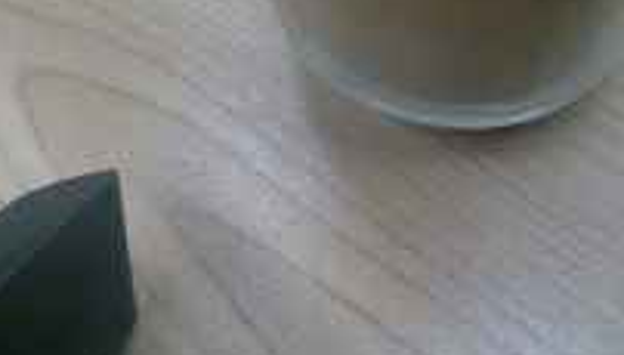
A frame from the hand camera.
| the point at (180, 223) range from camera (millimeters) | 73 |
| the point at (257, 60) z-depth (millimeters) | 81 |
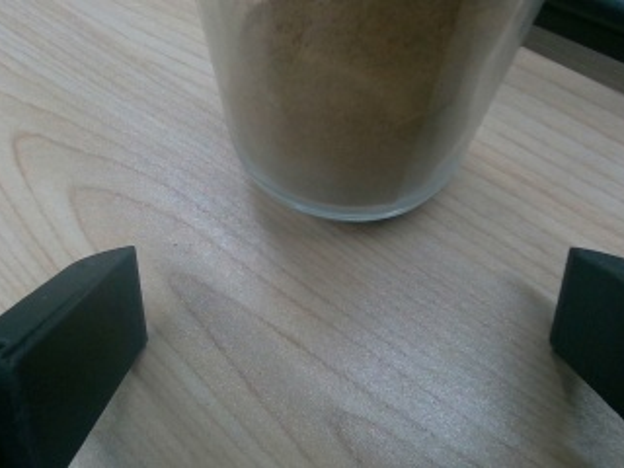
| the point at (348, 238) range from camera (millimeters) | 74 |
| the point at (156, 102) z-depth (millimeters) | 89 |
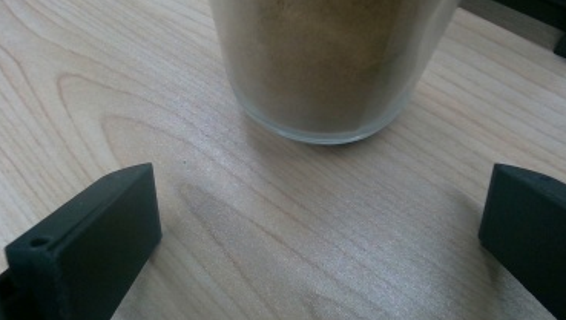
| the point at (344, 279) range from camera (millimeters) | 63 |
| the point at (531, 46) z-depth (millimeters) | 87 |
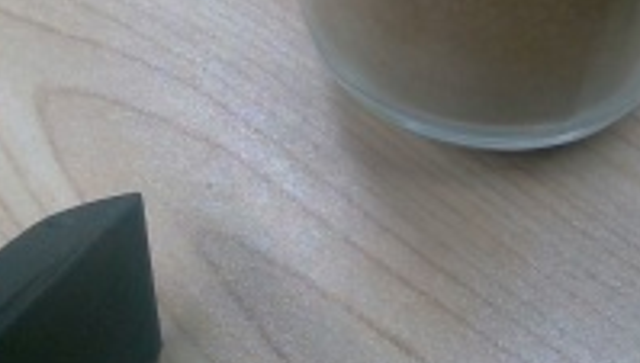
| the point at (181, 4) range from camera (millimeters) | 89 |
| the point at (117, 351) z-depth (millimeters) | 55 |
